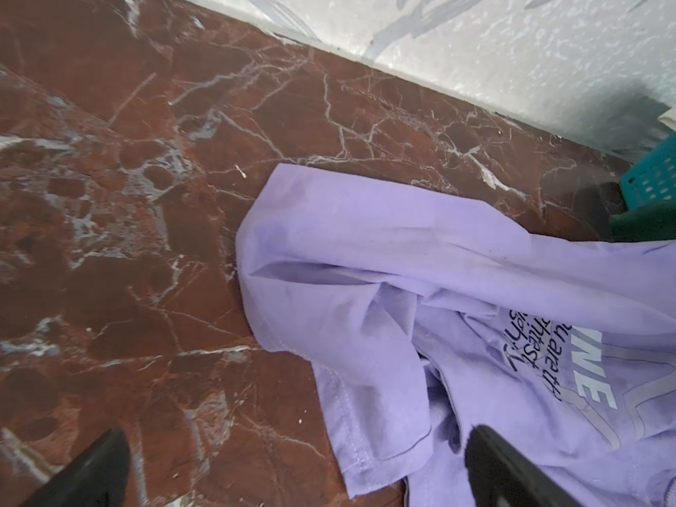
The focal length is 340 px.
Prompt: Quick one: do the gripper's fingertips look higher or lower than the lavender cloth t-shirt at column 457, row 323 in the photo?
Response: Lower.

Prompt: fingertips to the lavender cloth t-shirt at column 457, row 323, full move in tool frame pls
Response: Right 13.7 centimetres; down 9.1 centimetres; forward 17.1 centimetres.

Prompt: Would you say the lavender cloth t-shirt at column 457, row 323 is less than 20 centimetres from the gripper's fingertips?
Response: No.

